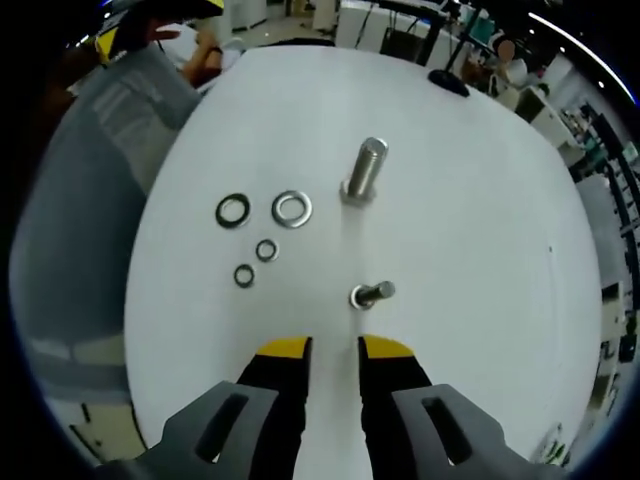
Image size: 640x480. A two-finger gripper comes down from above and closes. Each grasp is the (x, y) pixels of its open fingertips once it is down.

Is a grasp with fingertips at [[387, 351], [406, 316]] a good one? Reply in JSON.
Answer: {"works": false, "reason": "misses"}

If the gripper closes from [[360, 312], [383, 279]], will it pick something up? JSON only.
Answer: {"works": true}

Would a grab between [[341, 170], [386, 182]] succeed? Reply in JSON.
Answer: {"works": true}

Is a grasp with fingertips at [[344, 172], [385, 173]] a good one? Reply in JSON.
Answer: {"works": true}

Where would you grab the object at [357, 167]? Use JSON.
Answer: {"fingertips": [[323, 164], [403, 180]]}

